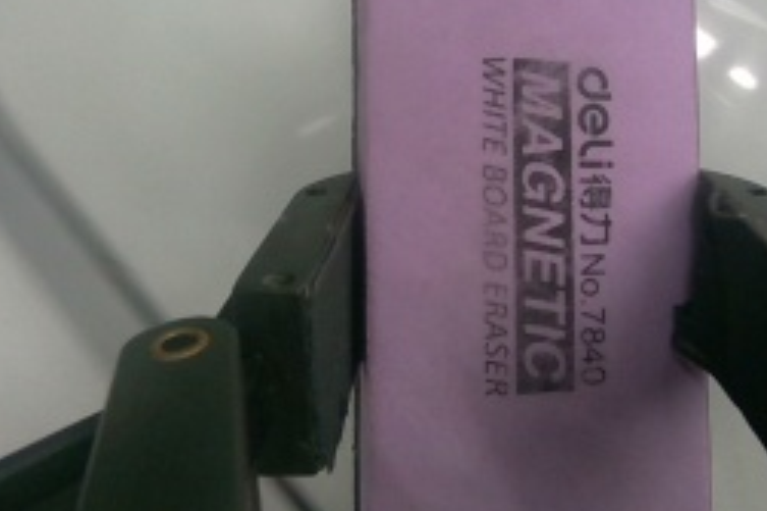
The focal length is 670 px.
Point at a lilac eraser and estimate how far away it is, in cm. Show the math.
Pixel: (536, 423)
Edge pixels: (364, 194), (691, 190)
Size in pixels = sqrt((691 - 364)^2 + (194 - 190)^2) = 327 px
Physical size ≈ 4.6 cm
Depth = focal length * physical size / size in pixels = 670 * 4.6 / 327 = 9.4 cm
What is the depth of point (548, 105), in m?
0.091
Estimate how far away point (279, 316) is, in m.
0.068
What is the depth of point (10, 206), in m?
0.171
